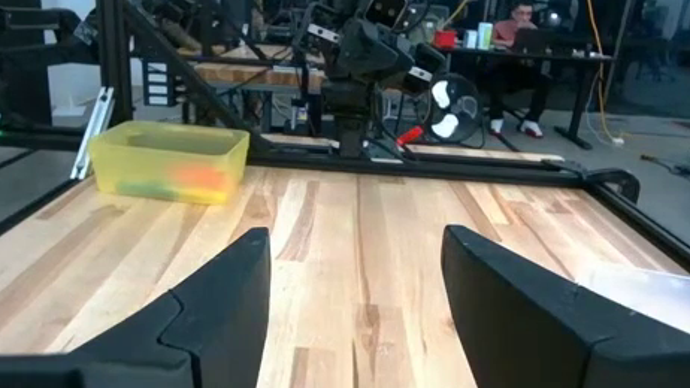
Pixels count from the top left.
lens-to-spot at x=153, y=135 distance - 26.5 in
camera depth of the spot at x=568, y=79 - 188.9 in
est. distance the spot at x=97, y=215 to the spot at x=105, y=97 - 9.4 in
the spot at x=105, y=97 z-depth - 27.5 in
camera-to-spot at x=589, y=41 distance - 173.2 in
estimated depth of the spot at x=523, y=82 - 180.5 in
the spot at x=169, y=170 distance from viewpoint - 22.2 in
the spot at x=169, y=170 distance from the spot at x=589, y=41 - 185.8 in
